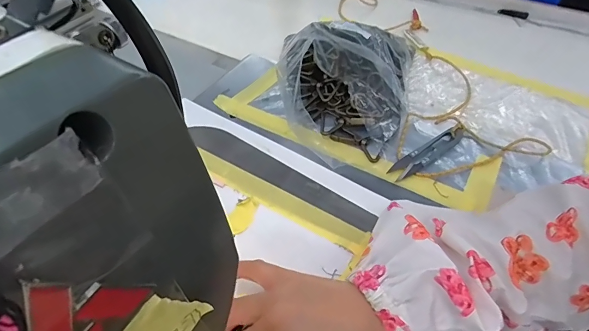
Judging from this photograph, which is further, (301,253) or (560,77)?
(560,77)

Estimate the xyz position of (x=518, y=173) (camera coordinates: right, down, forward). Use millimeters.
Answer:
(230, 8, 389)

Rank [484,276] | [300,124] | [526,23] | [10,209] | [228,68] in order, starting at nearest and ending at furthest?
[10,209]
[484,276]
[300,124]
[228,68]
[526,23]

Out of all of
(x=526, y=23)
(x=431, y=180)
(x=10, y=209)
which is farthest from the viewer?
(x=526, y=23)

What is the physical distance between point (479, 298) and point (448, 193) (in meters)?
0.164

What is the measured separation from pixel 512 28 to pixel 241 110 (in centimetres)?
48.1

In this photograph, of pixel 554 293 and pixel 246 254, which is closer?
pixel 554 293

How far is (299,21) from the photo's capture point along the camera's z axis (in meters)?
0.793

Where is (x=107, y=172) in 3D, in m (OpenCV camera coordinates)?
(-0.044, 0.002, 0.092)

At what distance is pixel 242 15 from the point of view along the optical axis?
2.183ft

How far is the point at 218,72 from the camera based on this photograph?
1.748 feet

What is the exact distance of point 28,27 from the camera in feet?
0.340

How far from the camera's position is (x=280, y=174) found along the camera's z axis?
1.307 feet

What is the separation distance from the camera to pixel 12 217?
0.079m

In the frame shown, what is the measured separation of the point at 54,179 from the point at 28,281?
0.022 m

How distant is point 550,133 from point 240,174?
354 millimetres

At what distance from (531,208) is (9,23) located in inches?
11.89

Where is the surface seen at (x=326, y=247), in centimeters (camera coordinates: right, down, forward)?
(2.9, 7.3, 34.2)

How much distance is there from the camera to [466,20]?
67.9cm

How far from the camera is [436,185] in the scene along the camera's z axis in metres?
0.382

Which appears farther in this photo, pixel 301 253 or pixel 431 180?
pixel 431 180

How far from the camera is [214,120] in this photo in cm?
45.4

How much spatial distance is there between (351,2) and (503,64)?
0.310 meters
